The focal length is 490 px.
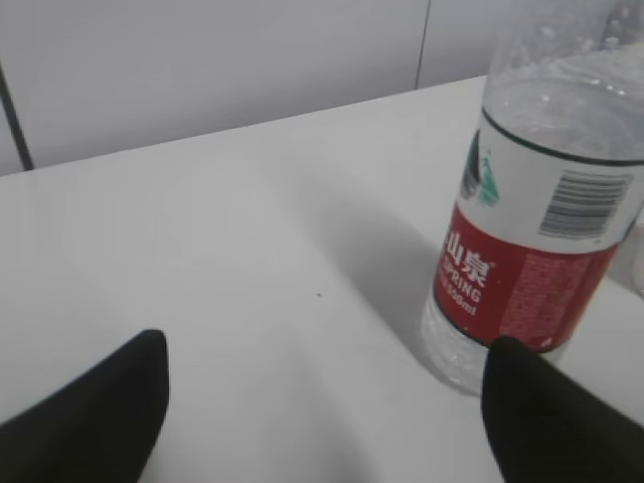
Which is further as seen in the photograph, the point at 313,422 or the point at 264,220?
the point at 264,220

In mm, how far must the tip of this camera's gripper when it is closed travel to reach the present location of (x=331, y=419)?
103

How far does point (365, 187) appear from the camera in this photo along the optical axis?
1.259ft

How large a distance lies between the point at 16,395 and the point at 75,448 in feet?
0.520

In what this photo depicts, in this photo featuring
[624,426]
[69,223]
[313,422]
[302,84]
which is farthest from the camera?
[302,84]

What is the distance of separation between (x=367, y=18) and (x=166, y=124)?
252 millimetres

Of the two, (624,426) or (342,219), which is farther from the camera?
(342,219)

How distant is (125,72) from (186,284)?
0.846 ft

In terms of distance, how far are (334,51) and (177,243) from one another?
1.121 feet

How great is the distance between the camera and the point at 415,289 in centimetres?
29.4

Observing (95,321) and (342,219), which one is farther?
(342,219)

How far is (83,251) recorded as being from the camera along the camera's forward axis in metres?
0.281

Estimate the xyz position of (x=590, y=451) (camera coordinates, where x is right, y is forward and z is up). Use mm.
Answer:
(41, 78, -35)

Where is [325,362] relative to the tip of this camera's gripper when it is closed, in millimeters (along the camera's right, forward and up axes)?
(-2, 115, -32)

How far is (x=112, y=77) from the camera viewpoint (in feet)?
1.430

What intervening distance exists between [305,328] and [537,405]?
0.548 ft

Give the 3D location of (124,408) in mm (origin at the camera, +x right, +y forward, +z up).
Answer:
(-38, 94, -34)

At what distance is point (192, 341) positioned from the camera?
24.0cm

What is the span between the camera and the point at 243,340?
0.793ft

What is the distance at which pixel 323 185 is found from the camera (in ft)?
1.241

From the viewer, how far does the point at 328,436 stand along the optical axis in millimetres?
204

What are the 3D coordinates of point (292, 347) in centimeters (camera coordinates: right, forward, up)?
(-1.6, 24.0, -5.8)

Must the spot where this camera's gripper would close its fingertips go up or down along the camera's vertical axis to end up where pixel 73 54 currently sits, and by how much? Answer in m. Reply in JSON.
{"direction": "up", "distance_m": 0.174}

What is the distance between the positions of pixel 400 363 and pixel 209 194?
182mm

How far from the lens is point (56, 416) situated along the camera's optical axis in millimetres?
80

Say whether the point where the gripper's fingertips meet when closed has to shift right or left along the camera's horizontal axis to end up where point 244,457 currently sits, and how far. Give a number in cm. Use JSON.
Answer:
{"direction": "left", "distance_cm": 3.3}

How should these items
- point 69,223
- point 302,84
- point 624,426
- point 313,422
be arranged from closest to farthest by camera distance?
point 624,426 < point 313,422 < point 69,223 < point 302,84
